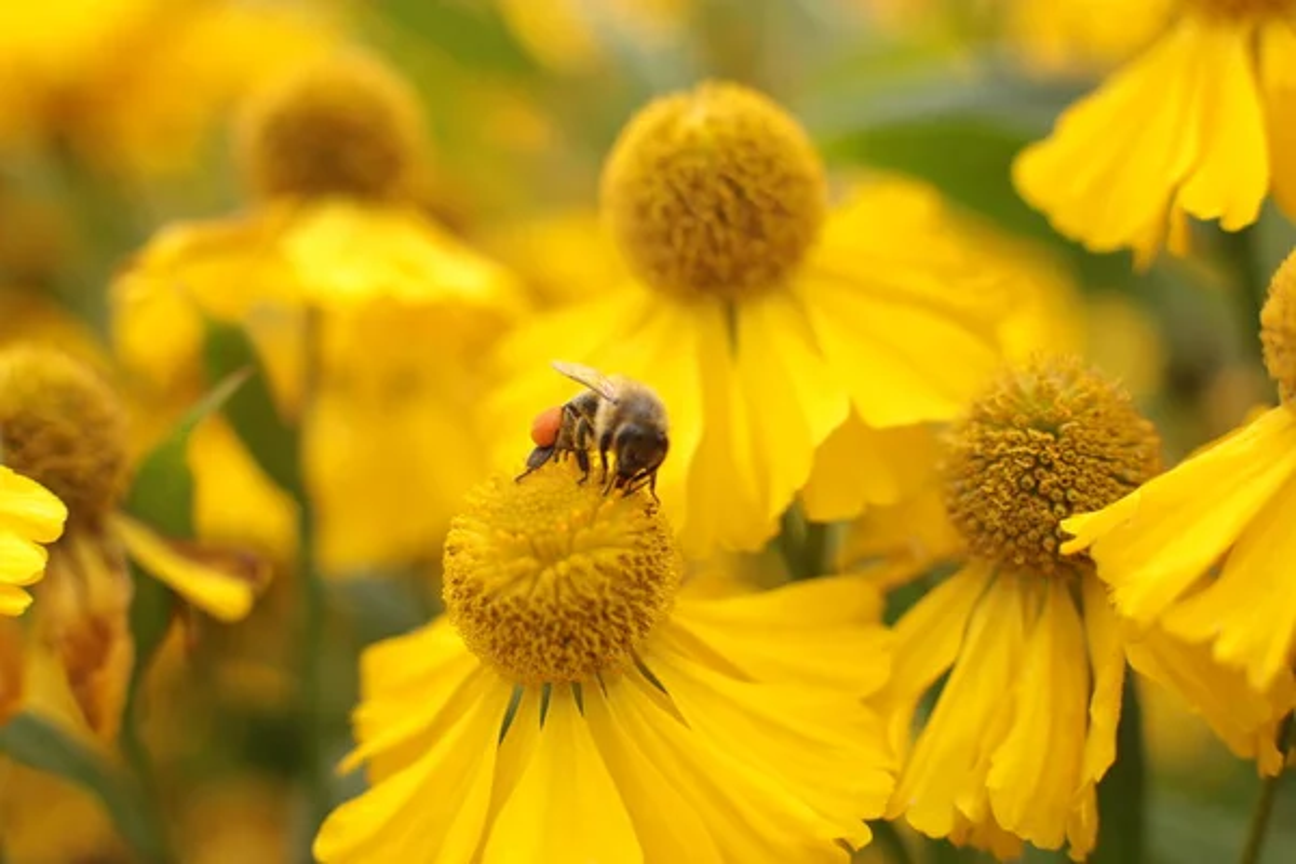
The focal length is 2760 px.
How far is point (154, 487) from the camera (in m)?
0.204
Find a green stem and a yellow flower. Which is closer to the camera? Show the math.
Green stem: at (309, 616), depth ≈ 22.0 cm
Yellow flower: at (357, 314), depth ≈ 25.3 cm
Depths: 22.0 < 25.3
Closer: green stem
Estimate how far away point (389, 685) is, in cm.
18.9
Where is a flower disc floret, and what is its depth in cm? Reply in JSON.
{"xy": [558, 575], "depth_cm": 17.7}
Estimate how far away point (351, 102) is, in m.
0.257
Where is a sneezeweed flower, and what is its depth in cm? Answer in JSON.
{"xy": [614, 703], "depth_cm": 17.9}
